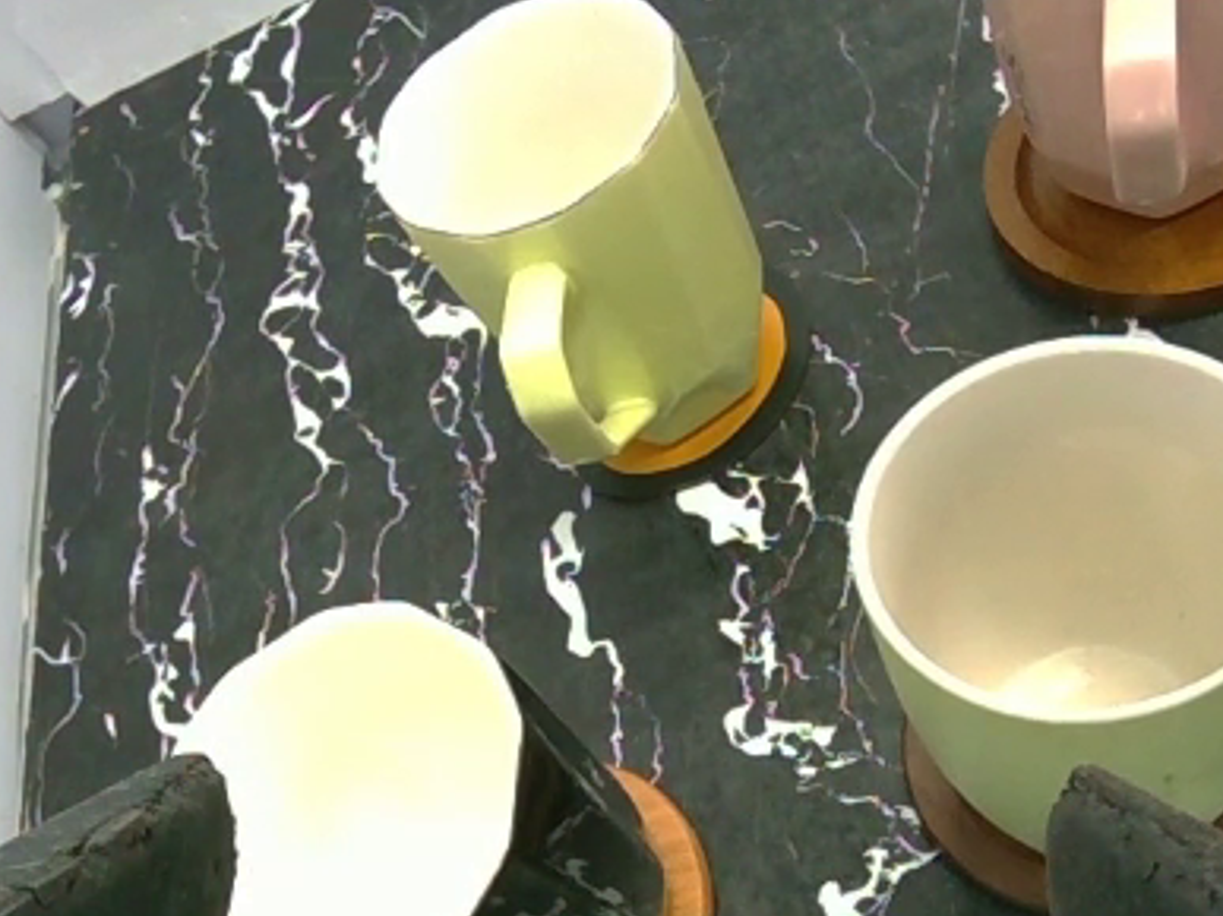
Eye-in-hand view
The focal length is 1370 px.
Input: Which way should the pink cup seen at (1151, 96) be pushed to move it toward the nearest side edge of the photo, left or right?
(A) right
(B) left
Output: A
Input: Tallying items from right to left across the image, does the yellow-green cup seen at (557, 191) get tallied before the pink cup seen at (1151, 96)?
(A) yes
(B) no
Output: B
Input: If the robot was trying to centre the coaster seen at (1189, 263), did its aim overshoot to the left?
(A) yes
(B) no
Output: A
